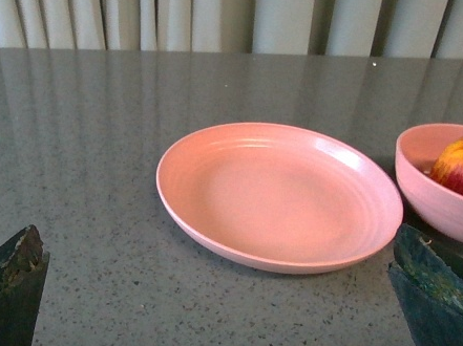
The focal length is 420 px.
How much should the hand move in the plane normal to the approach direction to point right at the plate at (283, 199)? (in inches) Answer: Go 3.4 inches right and 6.0 inches down.
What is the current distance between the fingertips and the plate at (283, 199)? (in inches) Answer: Distance is 10.7 inches.
